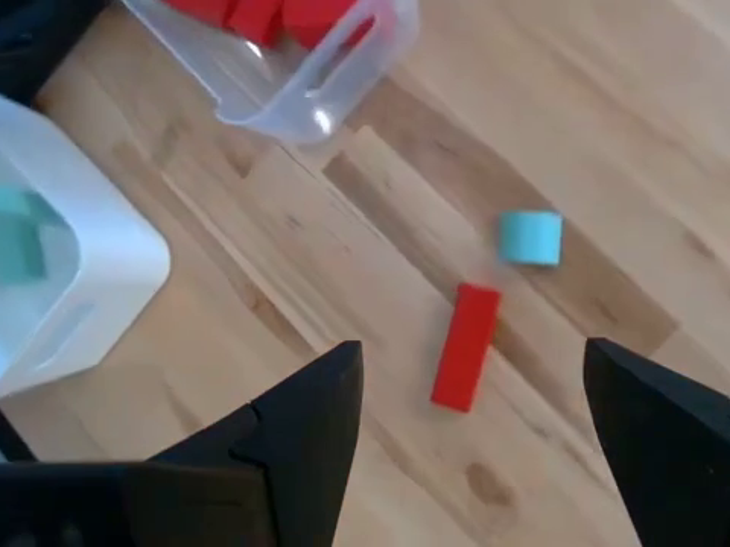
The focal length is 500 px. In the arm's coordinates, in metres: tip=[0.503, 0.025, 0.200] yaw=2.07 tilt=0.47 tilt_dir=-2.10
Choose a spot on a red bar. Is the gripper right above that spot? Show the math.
Red bar: pixel (466, 348)
Spot straight below the gripper: (534, 318)
Offset right in the image ≈ -0.040 m
Offset up in the image ≈ -0.018 m
Image right, in the arm's axes = (cos(yaw), sin(yaw)) = (cos(2.07), sin(2.07)) = (-0.479, 0.878)
Image up, in the arm's axes = (-sin(yaw), cos(yaw)) = (-0.878, -0.479)
Move = offset right × image right + offset up × image up = -0.040 × (-0.479, 0.878) + (-0.018) × (-0.878, -0.479) = (0.035, -0.026) m
Goal = tip + move = (0.503, 0.025) + (0.035, -0.026) = (0.538, -0.001) m
Length of the move = √(0.035² + (-0.026)²) = 0.044 m
Lined up (within 0.02 m)? 0.044 ≥ 0.02, so no
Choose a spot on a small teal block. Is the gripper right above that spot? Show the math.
Small teal block: pixel (531, 237)
Spot straight below the gripper: (534, 318)
Offset right in the image ≈ -0.001 m
Offset up in the image ≈ 0.048 m
Image right, in the arm's axes = (cos(yaw), sin(yaw)) = (cos(2.07), sin(2.07)) = (-0.479, 0.878)
Image up, in the arm's axes = (-sin(yaw), cos(yaw)) = (-0.878, -0.479)
Move = offset right × image right + offset up × image up = -0.001 × (-0.479, 0.878) + 0.048 × (-0.878, -0.479) = (-0.042, -0.024) m
Goal = tip + move = (0.503, 0.025) + (-0.042, -0.024) = (0.461, 0.001) m
Length of the move = √((-0.042)² + (-0.024)²) = 0.048 m
Lined up (within 0.02 m)? 0.048 ≥ 0.02, so no
